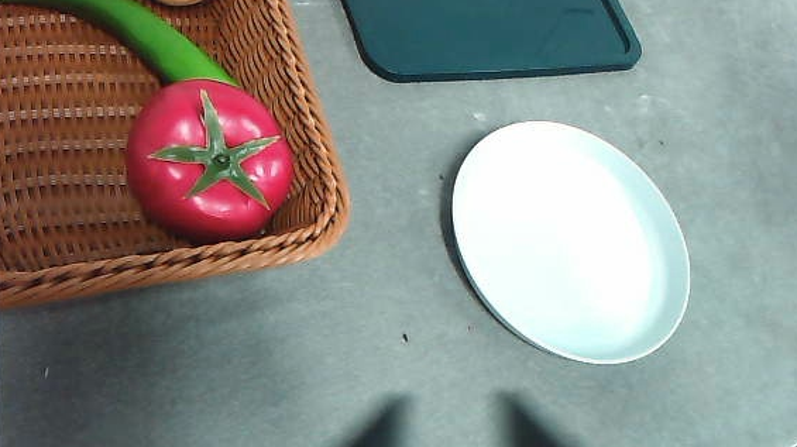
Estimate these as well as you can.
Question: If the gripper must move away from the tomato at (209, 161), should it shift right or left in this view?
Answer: right

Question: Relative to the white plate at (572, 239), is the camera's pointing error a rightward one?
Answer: no

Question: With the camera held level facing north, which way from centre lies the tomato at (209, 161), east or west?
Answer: west

